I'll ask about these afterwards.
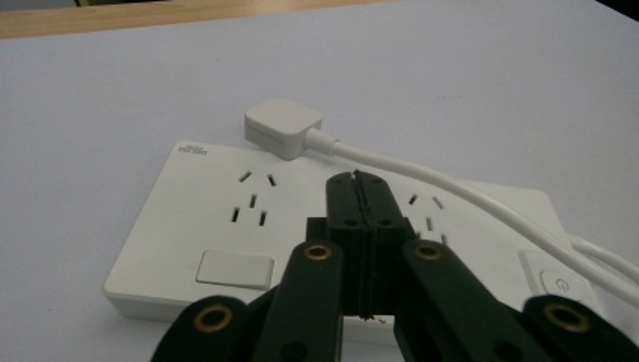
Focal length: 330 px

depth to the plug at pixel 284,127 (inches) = 6.8
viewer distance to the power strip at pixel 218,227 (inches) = 5.8
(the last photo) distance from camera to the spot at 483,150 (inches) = 9.6
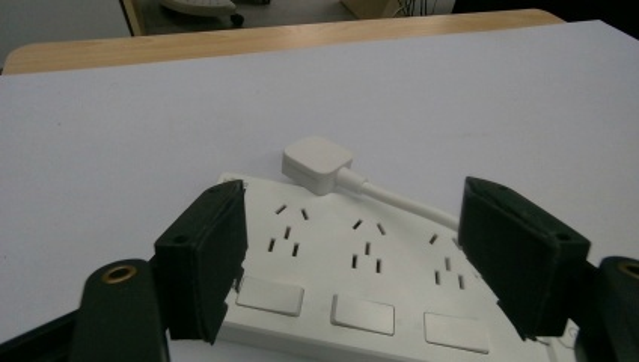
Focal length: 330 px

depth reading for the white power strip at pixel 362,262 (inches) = 6.7
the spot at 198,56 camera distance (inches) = 14.0
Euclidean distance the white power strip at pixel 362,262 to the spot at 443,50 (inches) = 13.0
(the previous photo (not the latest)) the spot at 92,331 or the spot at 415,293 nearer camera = spot at 415,293
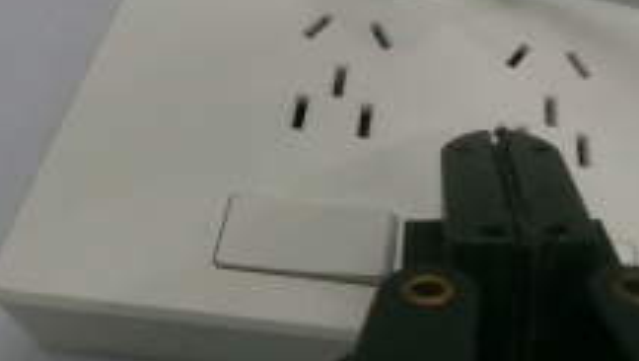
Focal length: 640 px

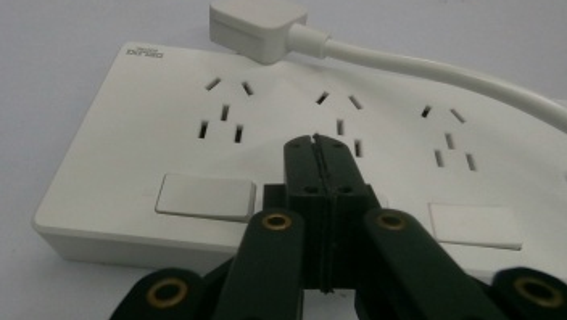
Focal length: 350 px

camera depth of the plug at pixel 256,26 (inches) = 5.4
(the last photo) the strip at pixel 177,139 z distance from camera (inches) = 4.8
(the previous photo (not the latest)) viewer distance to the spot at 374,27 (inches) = 5.5
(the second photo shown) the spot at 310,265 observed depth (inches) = 6.6
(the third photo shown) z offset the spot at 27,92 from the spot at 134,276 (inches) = 2.0
